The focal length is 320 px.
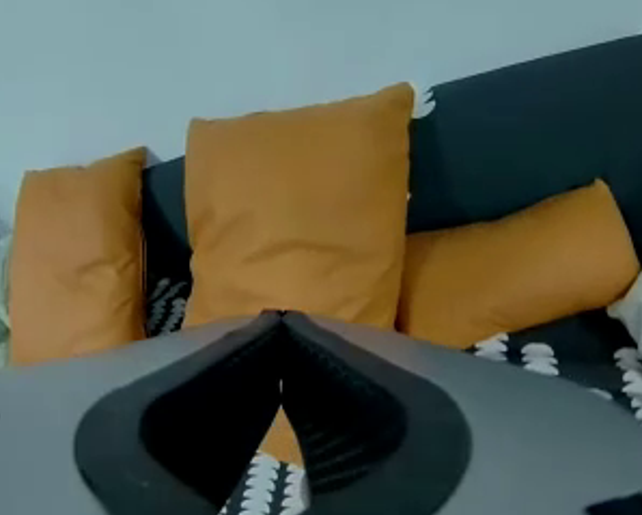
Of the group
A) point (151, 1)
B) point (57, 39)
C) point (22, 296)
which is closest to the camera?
point (151, 1)

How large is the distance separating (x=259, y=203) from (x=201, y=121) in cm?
25.0

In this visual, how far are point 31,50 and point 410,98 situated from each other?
78.6cm

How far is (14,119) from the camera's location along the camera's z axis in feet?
2.05

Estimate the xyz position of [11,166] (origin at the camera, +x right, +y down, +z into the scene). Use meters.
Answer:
(-1.072, -0.236, 0.818)

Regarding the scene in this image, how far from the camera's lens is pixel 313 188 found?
38.4 centimetres

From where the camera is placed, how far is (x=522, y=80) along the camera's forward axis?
1.275ft

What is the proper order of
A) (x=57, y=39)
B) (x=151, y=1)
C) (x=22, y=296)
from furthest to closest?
(x=22, y=296) > (x=57, y=39) > (x=151, y=1)

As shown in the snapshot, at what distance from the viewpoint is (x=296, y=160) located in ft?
1.27

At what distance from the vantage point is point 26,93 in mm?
543

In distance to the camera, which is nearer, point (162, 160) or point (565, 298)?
point (565, 298)

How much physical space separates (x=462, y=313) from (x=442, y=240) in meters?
0.10

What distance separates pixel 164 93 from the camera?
512 millimetres

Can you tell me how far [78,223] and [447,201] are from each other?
0.72m

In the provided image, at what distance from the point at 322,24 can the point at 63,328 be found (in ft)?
2.51

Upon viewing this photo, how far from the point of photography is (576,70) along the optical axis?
14.14 inches

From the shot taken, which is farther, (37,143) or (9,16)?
(37,143)

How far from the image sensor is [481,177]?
0.46 meters

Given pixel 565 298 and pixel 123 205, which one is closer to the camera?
pixel 565 298

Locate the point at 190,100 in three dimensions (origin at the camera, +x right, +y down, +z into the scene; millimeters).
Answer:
(-241, -281, 518)

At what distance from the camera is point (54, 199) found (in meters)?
0.60

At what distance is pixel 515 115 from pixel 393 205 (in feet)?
0.77

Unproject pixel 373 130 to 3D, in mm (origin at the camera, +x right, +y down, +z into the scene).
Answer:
(68, -153, 381)
